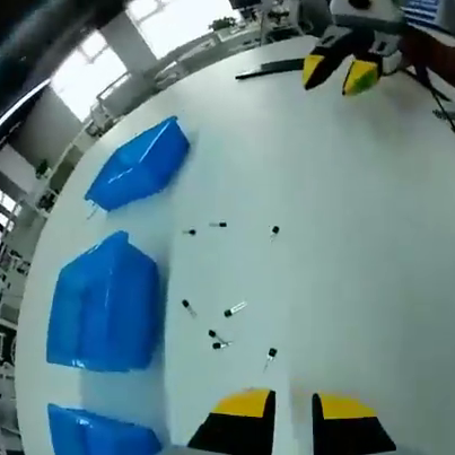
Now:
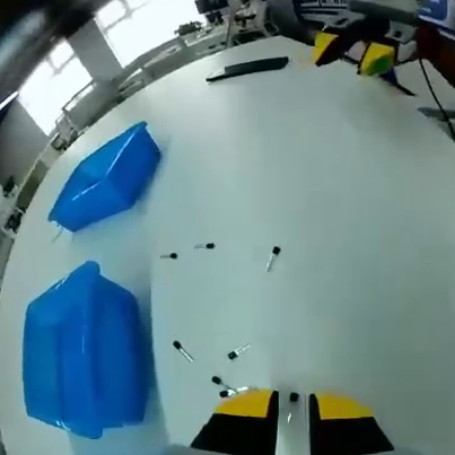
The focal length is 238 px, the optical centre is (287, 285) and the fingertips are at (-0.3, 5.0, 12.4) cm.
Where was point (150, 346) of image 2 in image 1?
[164, 304]
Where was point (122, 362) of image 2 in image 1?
[138, 315]
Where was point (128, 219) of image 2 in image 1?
[158, 201]
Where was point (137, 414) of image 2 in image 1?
[144, 360]
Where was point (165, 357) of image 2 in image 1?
[175, 314]
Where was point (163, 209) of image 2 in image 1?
[188, 193]
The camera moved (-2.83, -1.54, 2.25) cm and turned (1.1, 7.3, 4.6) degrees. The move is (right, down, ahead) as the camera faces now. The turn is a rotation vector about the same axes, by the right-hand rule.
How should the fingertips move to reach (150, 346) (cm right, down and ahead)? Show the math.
In image 1: (164, 304)
Lens distortion: too large to triangulate
Depth by eye: about 15.7 cm
Right of the camera: about -10.5 cm
Down from the camera: about 4.7 cm
From the fingertips = (right, down, depth) - fingertips = (-10.5, 4.7, 15.7) - (-0.3, 5.0, 12.4) = (-10.2, -0.3, 3.3) cm
Between the fingers? no
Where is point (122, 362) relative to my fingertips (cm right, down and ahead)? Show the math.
In image 1: (138, 315)
Lens distortion: too large to triangulate
Depth by eye: about 13.3 cm
Right of the camera: about -11.7 cm
Down from the camera: about 5.5 cm
From the fingertips = (right, down, depth) - fingertips = (-11.7, 5.5, 13.3) - (-0.3, 5.0, 12.4) = (-11.4, 0.5, 0.9) cm
Between the fingers? no
